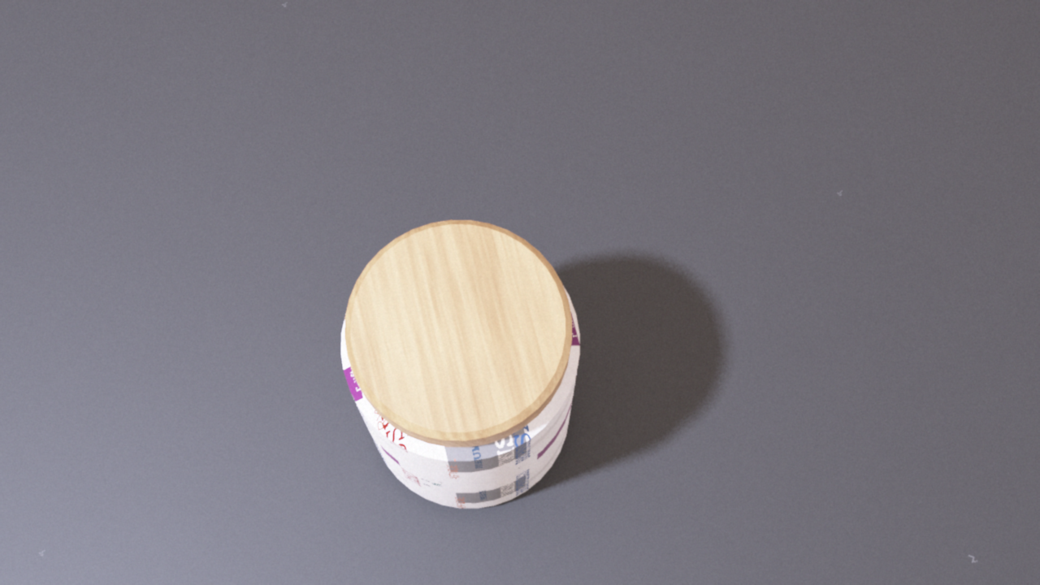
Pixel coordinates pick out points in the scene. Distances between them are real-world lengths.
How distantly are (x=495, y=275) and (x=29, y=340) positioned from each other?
0.214 m

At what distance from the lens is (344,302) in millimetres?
591

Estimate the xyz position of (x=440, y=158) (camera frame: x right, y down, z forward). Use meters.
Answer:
(-0.030, -0.051, 0.606)

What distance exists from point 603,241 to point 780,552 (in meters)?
0.130

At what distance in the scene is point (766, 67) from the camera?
0.616 m

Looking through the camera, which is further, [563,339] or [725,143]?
[725,143]

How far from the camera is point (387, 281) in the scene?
462 mm

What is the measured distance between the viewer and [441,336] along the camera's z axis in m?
0.458

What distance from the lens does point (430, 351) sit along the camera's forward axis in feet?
1.498

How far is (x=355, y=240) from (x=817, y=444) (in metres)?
0.186

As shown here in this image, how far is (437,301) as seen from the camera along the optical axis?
0.460m

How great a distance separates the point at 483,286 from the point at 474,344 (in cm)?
1.8

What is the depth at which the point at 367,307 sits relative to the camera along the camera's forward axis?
18.11 inches

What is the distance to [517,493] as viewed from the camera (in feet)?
1.838

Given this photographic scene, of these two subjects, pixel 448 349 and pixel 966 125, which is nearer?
pixel 448 349

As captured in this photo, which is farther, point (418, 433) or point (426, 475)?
point (426, 475)

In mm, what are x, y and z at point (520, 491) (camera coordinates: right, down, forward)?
(0, 69, 558)
